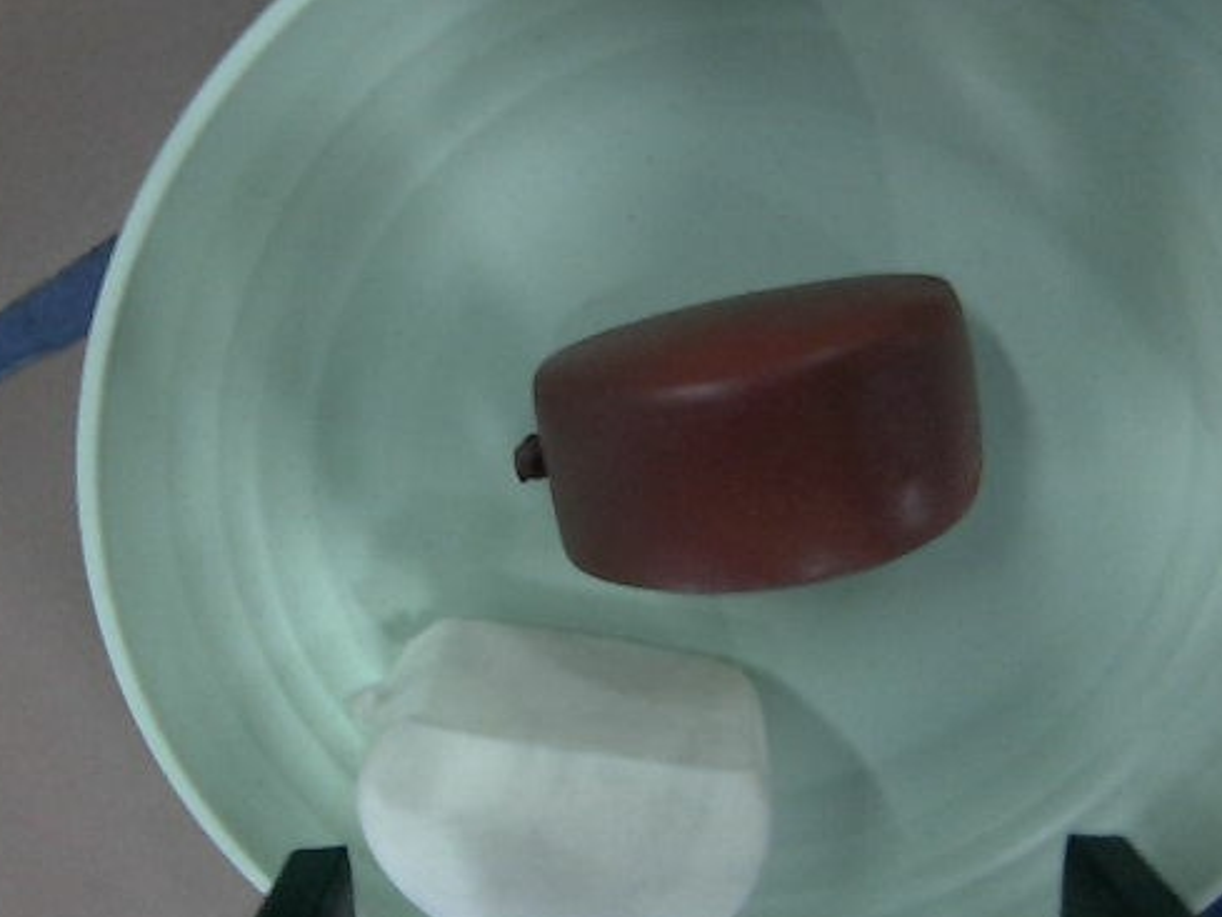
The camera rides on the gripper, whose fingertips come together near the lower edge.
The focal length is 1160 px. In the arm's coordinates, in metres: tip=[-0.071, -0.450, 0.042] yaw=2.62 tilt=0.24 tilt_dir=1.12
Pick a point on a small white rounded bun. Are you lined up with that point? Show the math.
Small white rounded bun: pixel (566, 795)
Where the gripper would land: (693, 834)
Error right in the picture ≈ -0.018 m
Error up in the picture ≈ 0.006 m
Picture right, in the arm's axes = (cos(yaw), sin(yaw)) = (cos(2.62), sin(2.62)) = (-0.867, 0.498)
Picture up, in the arm's axes = (-sin(yaw), cos(yaw)) = (-0.498, -0.867)
Move = error right × picture right + error up × picture up = -0.018 × (-0.867, 0.498) + 0.006 × (-0.498, -0.867) = (0.013, -0.014) m
New position = tip + move = (-0.071, -0.450) + (0.013, -0.014) = (-0.058, -0.464) m
Distance to move = √(0.013² + (-0.014)²) = 0.019 m
Lined up (within 0.02 m)? 0.019 < 0.02, so yes
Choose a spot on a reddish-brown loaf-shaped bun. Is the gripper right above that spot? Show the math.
Reddish-brown loaf-shaped bun: pixel (763, 431)
Where the gripper would land: (693, 834)
Error right in the picture ≈ 0.008 m
Error up in the picture ≈ 0.062 m
Picture right, in the arm's axes = (cos(yaw), sin(yaw)) = (cos(2.62), sin(2.62)) = (-0.867, 0.498)
Picture up, in the arm's axes = (-sin(yaw), cos(yaw)) = (-0.498, -0.867)
Move = error right × picture right + error up × picture up = 0.008 × (-0.867, 0.498) + 0.062 × (-0.498, -0.867) = (-0.038, -0.050) m
New position = tip + move = (-0.071, -0.450) + (-0.038, -0.050) = (-0.109, -0.500) m
Distance to move = √((-0.038)² + (-0.050)²) = 0.063 m
Lined up (within 0.02 m)? 0.063 ≥ 0.02, so no
